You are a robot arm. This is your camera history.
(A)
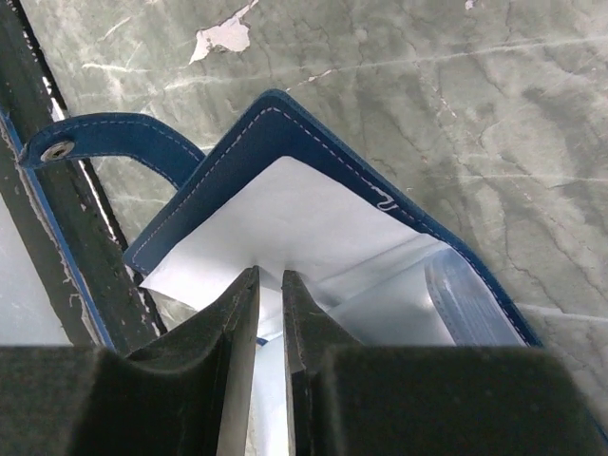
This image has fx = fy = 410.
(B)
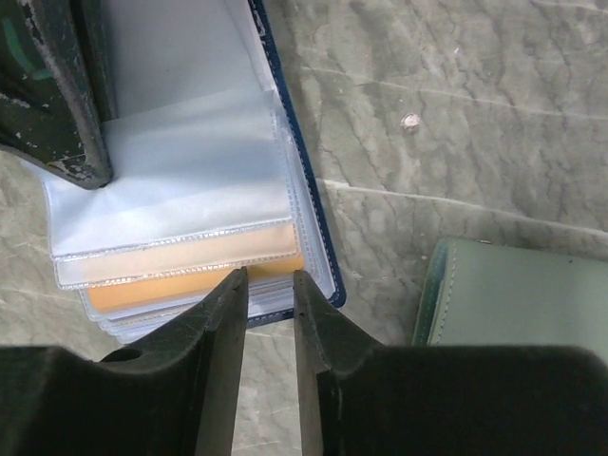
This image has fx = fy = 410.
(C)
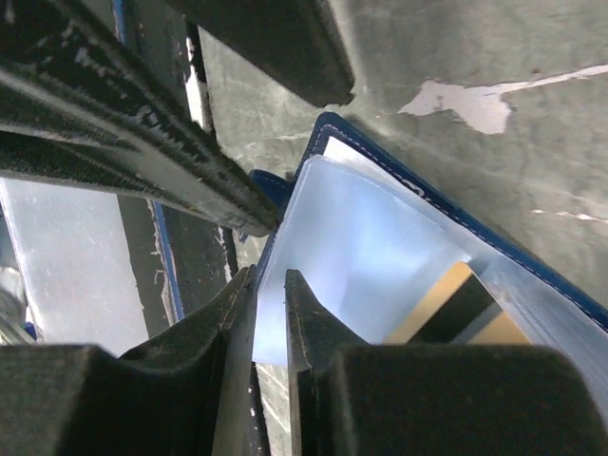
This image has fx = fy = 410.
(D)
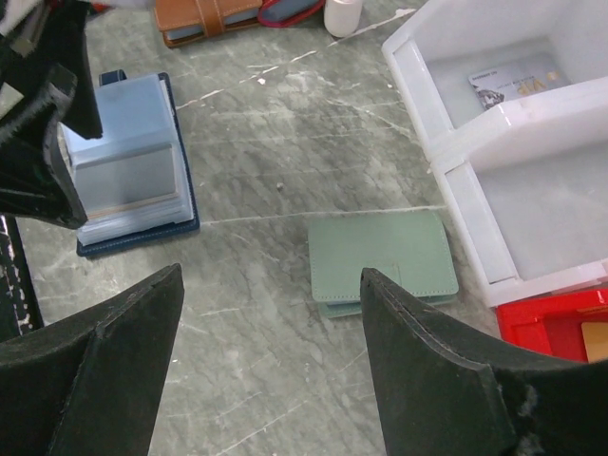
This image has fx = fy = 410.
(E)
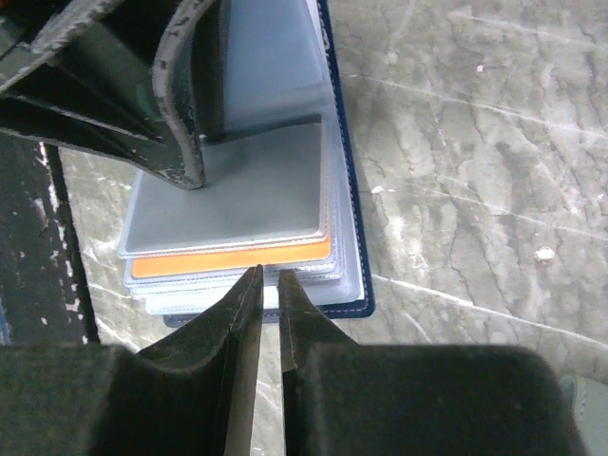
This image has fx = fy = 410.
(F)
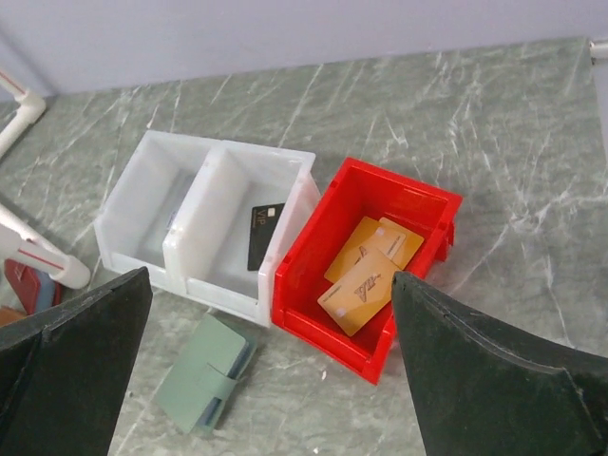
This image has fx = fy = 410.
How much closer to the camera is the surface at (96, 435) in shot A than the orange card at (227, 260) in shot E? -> 119 millimeters
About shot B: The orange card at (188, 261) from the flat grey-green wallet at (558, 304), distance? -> 136 millimeters
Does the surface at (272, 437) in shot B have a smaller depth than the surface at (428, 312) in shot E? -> no
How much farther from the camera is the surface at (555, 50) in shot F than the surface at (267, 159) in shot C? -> 322 millimeters
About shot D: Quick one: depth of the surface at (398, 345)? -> 100 millimeters
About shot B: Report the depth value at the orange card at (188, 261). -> 148 millimeters
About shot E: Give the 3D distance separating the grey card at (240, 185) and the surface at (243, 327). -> 83 millimeters
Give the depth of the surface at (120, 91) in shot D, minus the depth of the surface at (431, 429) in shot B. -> 323 millimeters
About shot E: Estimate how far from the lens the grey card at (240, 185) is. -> 163 millimeters
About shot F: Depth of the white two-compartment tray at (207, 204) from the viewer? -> 464 millimeters
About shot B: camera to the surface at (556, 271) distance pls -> 156 millimeters
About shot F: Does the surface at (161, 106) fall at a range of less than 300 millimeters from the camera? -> no
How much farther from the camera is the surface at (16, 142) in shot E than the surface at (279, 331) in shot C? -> 45 millimeters
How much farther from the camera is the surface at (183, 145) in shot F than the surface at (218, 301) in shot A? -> 403 millimeters
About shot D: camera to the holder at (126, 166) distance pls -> 345 millimeters
